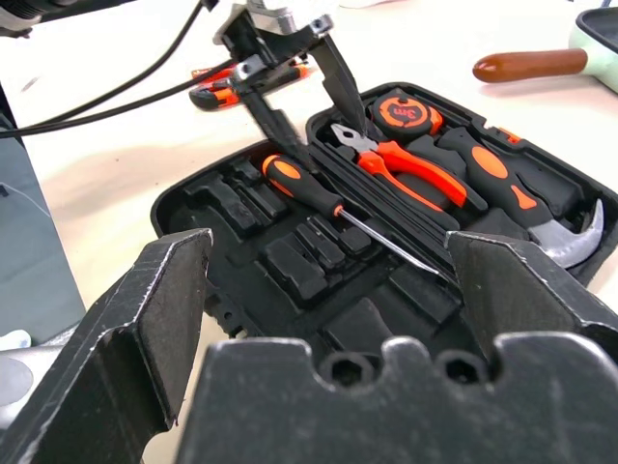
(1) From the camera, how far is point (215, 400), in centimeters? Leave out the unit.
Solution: 4.4
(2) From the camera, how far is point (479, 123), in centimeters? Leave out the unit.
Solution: 34.3
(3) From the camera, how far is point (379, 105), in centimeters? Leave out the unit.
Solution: 36.6
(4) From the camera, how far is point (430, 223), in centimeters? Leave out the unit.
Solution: 26.7
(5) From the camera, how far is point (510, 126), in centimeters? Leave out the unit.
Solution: 38.2
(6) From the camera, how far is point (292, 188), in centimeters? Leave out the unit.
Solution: 29.9
